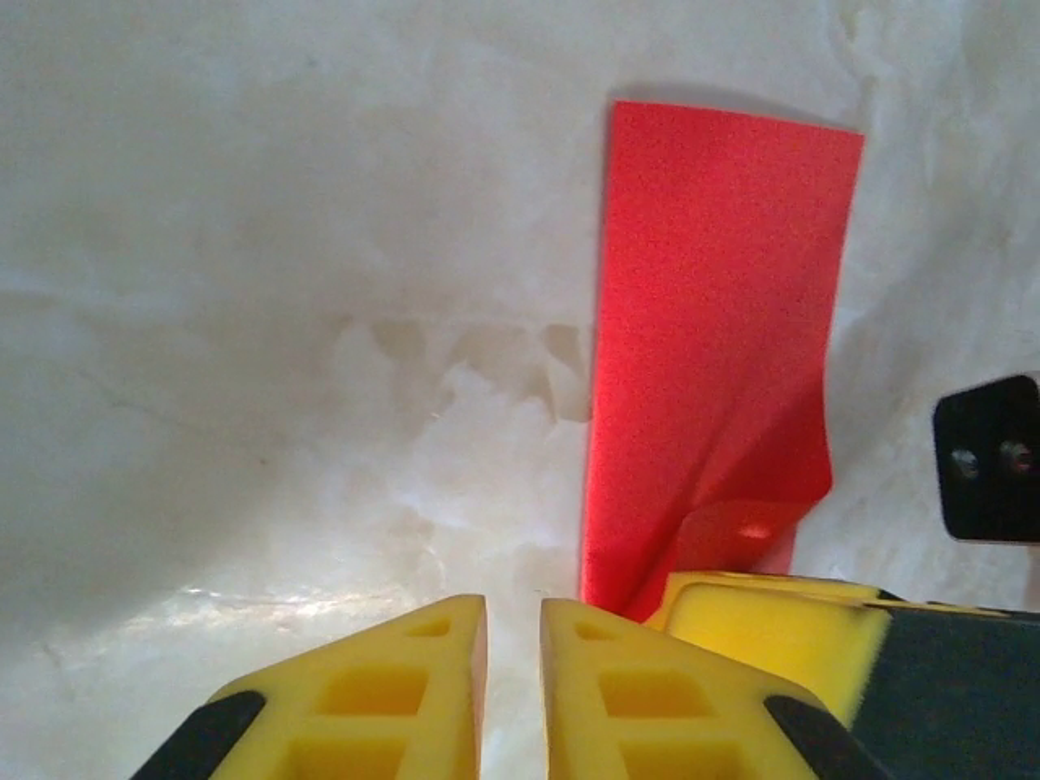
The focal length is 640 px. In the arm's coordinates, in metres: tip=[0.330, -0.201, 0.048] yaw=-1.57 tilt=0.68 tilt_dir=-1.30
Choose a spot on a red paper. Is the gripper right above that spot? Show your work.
Red paper: at (727, 203)
Going straight down, the gripper lands at: (401, 537)
Error right in the picture ≈ 0.086 m
Error up in the picture ≈ 0.060 m
Picture right, in the arm's axes = (cos(yaw), sin(yaw)) = (cos(-1.57), sin(-1.57)) = (0.001, -1.000)
Picture up, in the arm's axes = (-sin(yaw), cos(yaw)) = (1.000, 0.001)
Move = error right × picture right + error up × picture up = 0.086 × (0.001, -1.000) + 0.060 × (1.000, 0.001) = (0.060, -0.086) m
New position = tip + move = (0.330, -0.201) + (0.060, -0.086) = (0.390, -0.287) m
Length of the move = √(0.060² + (-0.086)²) = 0.105 m
Lined up (within 0.02 m)? 0.105 ≥ 0.02, so no
